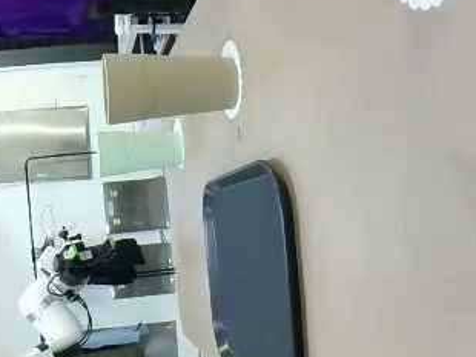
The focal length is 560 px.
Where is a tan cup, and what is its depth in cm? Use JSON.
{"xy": [146, 86], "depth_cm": 63.1}
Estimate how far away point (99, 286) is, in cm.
445.3
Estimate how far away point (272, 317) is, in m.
0.597
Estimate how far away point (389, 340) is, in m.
0.368
